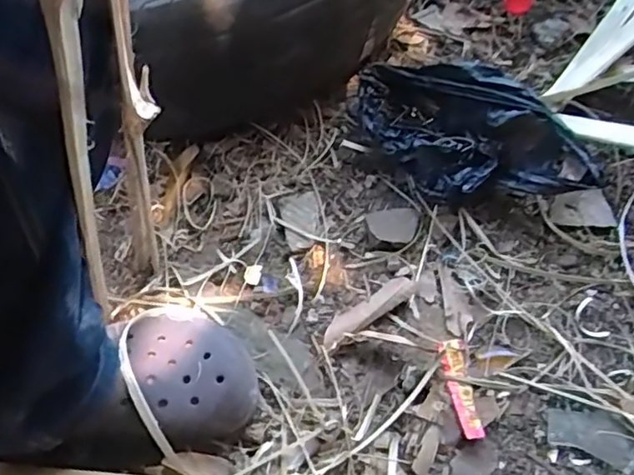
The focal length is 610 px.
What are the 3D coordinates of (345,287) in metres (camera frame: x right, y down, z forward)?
(0.028, 0.049, 0.597)

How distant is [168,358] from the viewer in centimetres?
52.8

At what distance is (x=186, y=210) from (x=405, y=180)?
23.8 centimetres

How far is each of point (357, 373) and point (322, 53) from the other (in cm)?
34.4

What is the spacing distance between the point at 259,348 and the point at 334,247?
0.415 feet

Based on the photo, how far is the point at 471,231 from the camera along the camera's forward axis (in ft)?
2.016

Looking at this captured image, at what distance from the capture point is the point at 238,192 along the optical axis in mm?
668

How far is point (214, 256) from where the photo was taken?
2.074 feet

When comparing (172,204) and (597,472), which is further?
(172,204)

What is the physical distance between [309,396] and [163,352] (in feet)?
0.432

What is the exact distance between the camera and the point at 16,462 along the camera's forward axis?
0.511 metres

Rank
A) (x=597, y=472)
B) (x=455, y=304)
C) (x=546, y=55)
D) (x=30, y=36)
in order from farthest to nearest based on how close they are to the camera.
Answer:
(x=546, y=55)
(x=455, y=304)
(x=597, y=472)
(x=30, y=36)

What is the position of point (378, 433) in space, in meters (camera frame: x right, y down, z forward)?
(0.052, 0.165, 0.517)

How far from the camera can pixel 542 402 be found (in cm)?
51.6

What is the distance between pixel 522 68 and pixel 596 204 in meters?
0.215

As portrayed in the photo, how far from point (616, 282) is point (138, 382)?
433 mm

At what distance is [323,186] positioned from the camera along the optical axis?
0.669m

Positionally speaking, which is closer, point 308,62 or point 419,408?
point 419,408

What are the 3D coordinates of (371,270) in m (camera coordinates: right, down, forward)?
(0.053, 0.032, 0.600)

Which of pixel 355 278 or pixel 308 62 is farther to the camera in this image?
pixel 308 62

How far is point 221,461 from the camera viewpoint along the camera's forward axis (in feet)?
1.664

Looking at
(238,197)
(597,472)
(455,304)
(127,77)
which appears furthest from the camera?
(238,197)

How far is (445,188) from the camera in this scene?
23.72 inches
